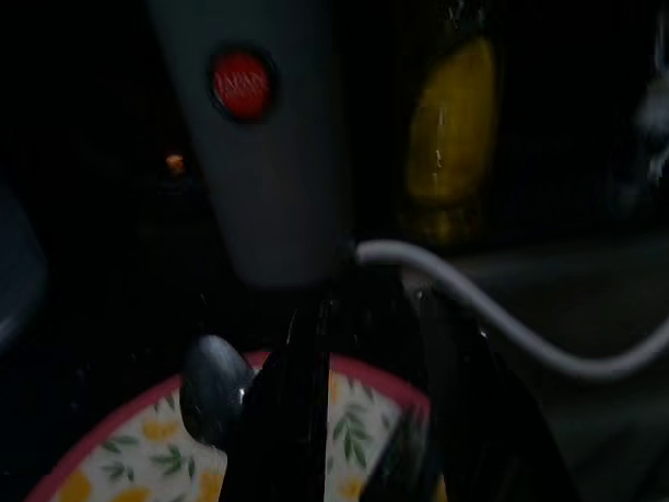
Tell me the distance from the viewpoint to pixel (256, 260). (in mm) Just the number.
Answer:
324
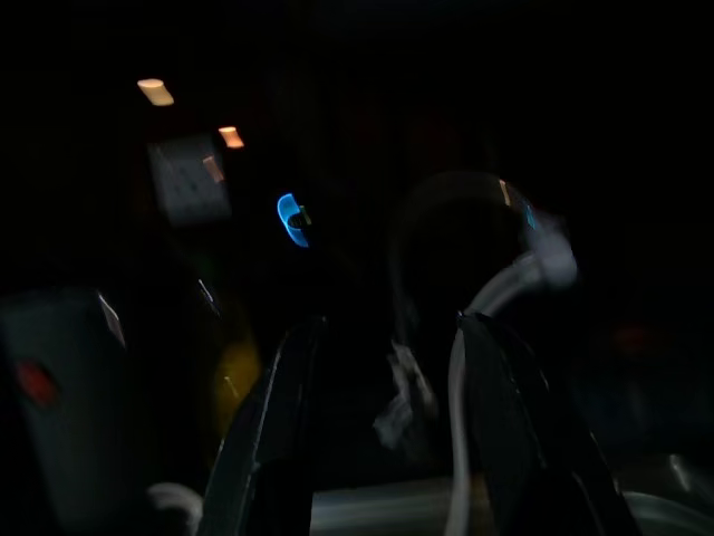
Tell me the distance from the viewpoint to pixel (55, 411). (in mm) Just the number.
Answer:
445
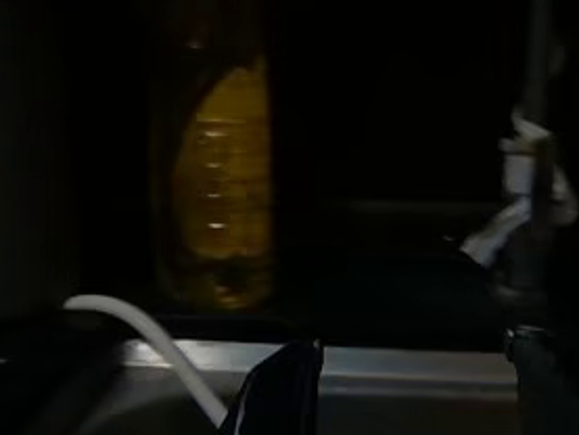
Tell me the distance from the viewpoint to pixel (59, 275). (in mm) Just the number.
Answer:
538
